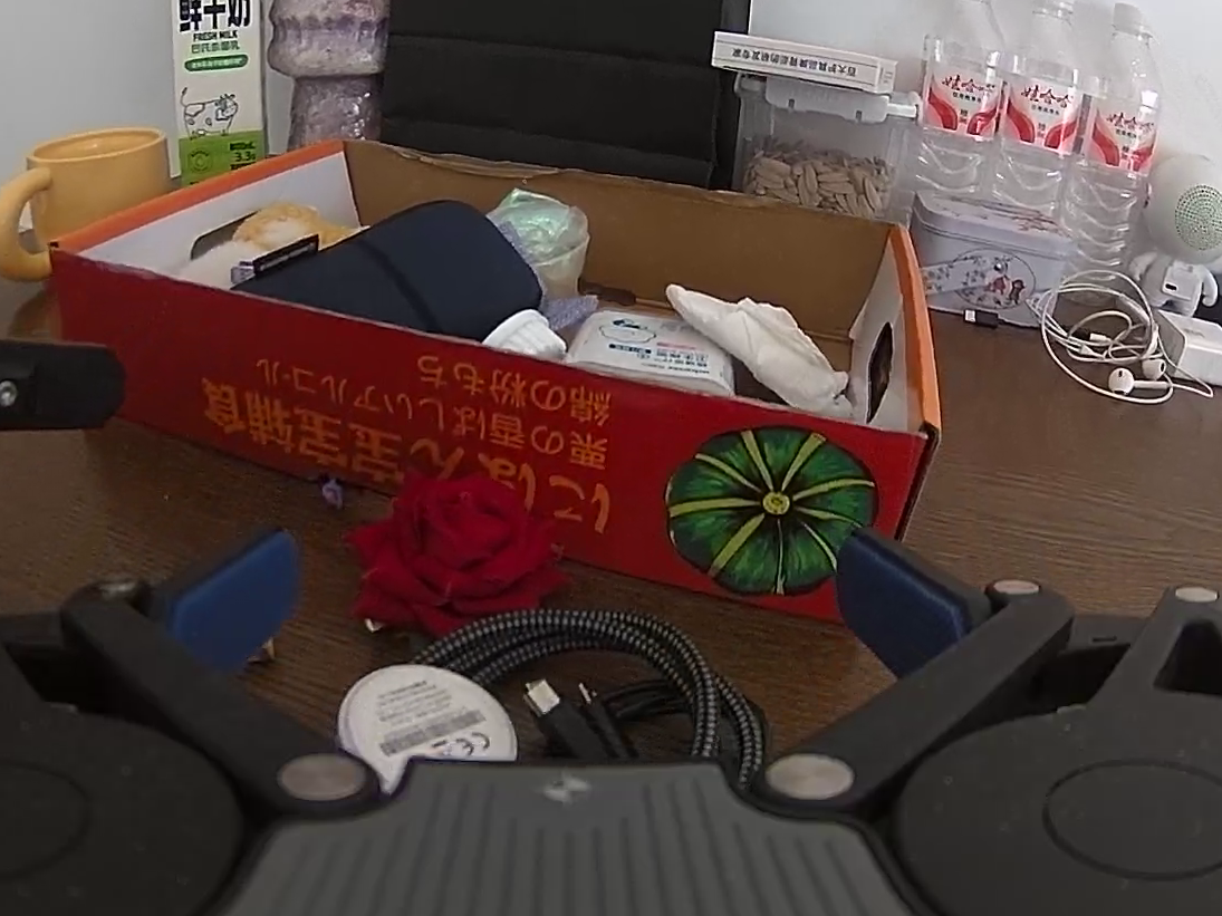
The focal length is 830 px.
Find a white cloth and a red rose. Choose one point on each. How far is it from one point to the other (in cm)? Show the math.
White cloth: at (757, 335), depth ~ 31.1 cm
Red rose: at (459, 552), depth ~ 21.1 cm
Difference in the image plane ~ 11.5 cm
Depth difference = 31.1 - 21.1 = 10.0 cm
Straight-line distance = sqrt(difference in the image plane**2 + depth difference**2) = sqrt(11.5**2 + 10.0**2) = 15.2 cm
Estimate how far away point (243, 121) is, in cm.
61.2
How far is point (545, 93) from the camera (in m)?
0.56
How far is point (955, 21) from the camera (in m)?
0.53
